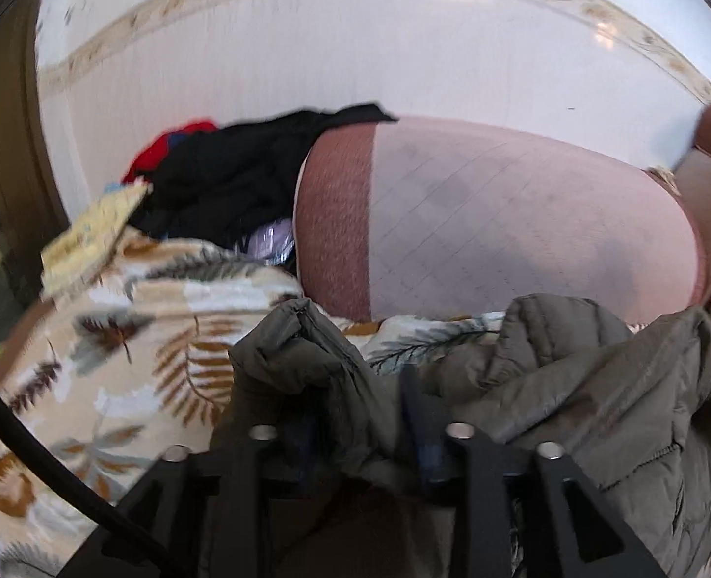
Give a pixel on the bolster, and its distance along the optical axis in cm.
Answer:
[509, 223], 31.6 cm

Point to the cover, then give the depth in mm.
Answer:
(132, 360), 279 mm

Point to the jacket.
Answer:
(582, 400)

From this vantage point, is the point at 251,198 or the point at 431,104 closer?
the point at 251,198

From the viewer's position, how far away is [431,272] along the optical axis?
343 mm

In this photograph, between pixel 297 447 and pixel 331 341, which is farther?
pixel 331 341

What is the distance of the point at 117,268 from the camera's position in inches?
15.09

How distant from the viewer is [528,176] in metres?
0.32

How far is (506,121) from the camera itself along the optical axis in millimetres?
476

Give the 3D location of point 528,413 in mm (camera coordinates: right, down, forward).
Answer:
(92, 66, 132)

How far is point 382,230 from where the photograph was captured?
33.9 cm

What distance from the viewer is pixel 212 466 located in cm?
6.6

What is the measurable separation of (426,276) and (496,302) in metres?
0.10

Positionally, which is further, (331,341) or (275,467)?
(331,341)

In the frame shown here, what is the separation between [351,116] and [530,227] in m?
0.32

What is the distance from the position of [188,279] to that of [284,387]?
32.7 centimetres

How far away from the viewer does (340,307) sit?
390 millimetres

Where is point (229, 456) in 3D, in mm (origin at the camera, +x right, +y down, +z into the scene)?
(-36, 47, 71)

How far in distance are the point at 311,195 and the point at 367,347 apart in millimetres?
204

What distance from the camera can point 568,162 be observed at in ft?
1.13
